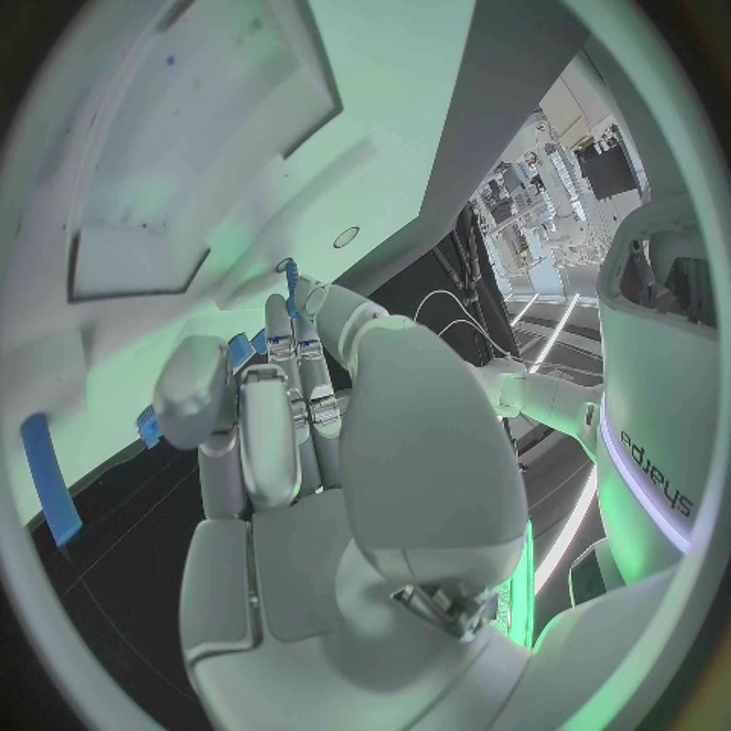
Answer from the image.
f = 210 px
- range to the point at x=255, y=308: 0.145 metres.
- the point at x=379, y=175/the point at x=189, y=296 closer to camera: The point at x=189, y=296.
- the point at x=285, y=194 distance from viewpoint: 0.073 metres.
